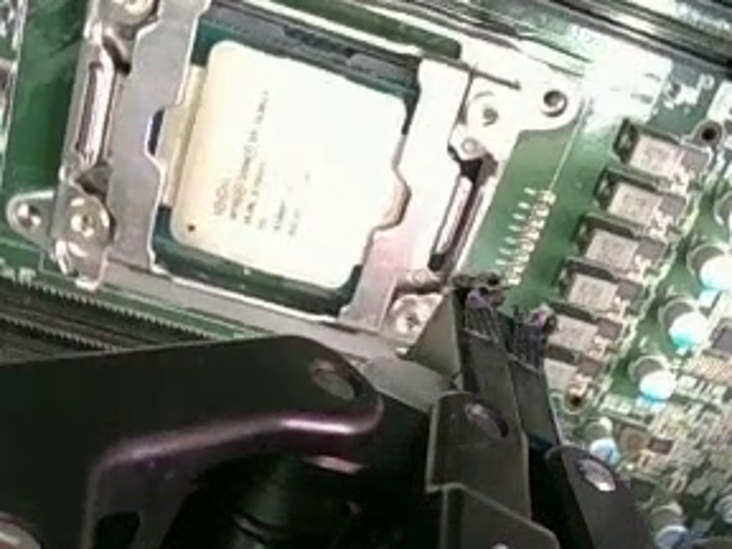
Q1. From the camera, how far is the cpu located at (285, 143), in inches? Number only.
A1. 7.8

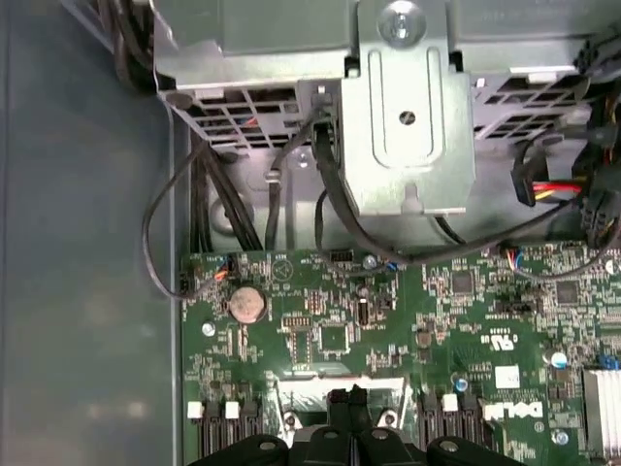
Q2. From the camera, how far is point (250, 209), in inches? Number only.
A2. 9.6

